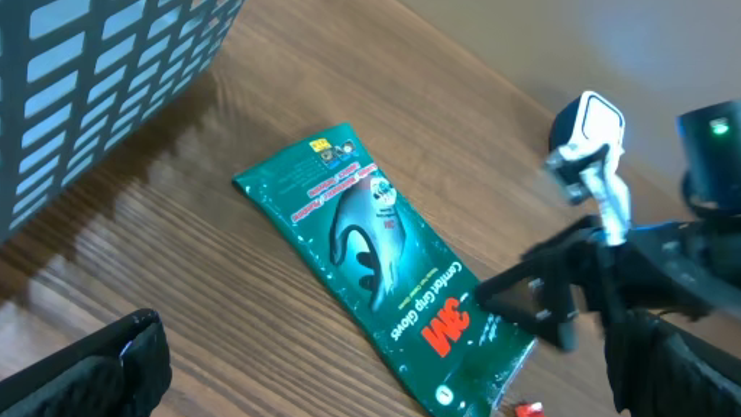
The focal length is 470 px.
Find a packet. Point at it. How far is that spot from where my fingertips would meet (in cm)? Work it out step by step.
Where the fingertips would meet: pixel (391, 333), depth ≈ 9.5 cm
Packet: pixel (375, 254), depth ≈ 41.7 cm
Ahead = object depth − fingertip depth = 41.7 − 9.5 = 32.2 cm
Right of the fingertips ≈ -1.7 cm
Down from the fingertips ≈ 4.3 cm
Total distance = √(ahead² + right² + down²) = √(32.2² + (-1.7)² + 4.3²) = 32.5 cm
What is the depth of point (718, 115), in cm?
28.3
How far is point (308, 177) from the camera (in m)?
0.426
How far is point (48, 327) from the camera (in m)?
0.280
